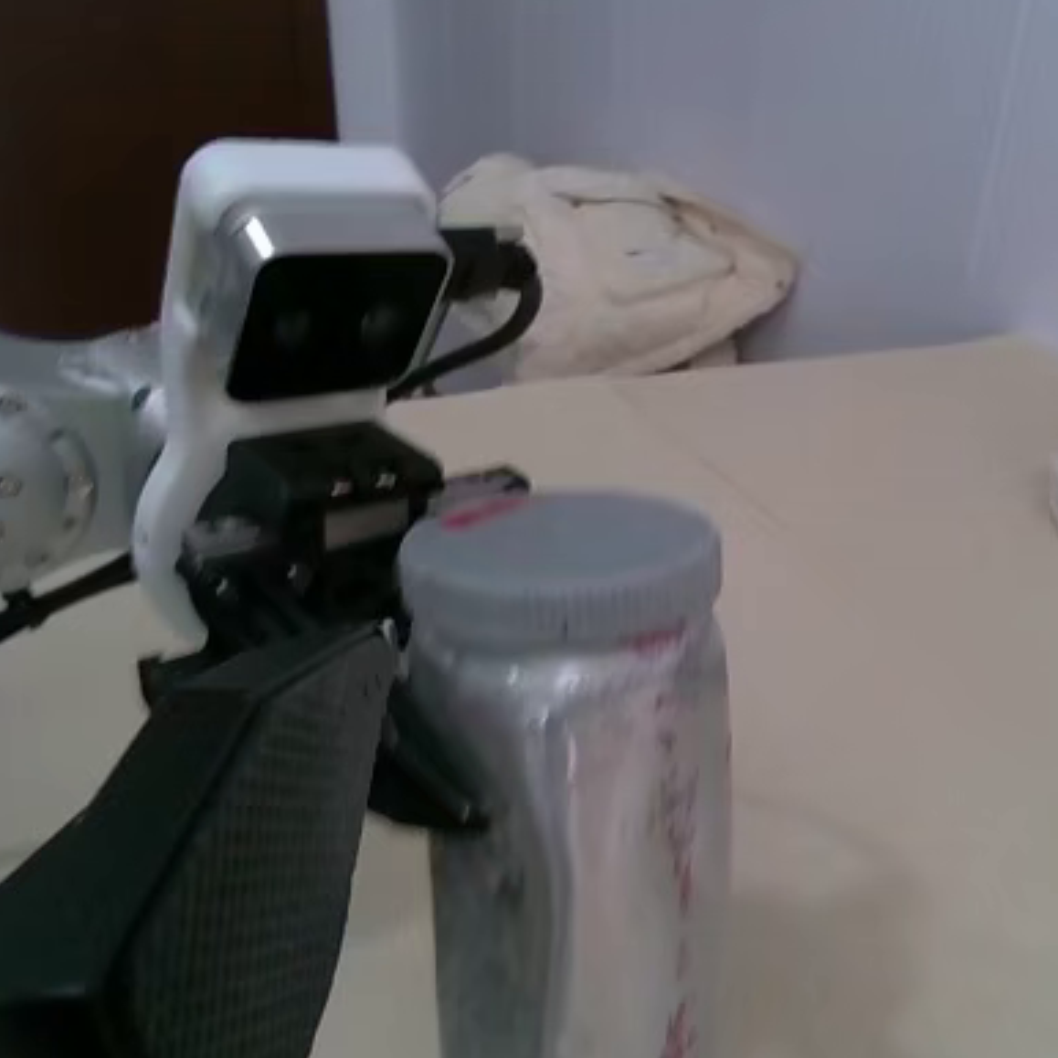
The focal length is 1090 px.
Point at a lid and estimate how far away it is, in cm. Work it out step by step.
Pixel: (653, 557)
Edges: (401, 567), (719, 567)
Span in the image = 719 - 401 = 318 px
Actual span ≈ 5.1 cm
Depth = focal length · actual span / span in the image = 1090 · 5.1 / 318 = 17.5 cm
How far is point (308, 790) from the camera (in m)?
0.081
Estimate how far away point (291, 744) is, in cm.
7.8
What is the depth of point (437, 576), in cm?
16.9
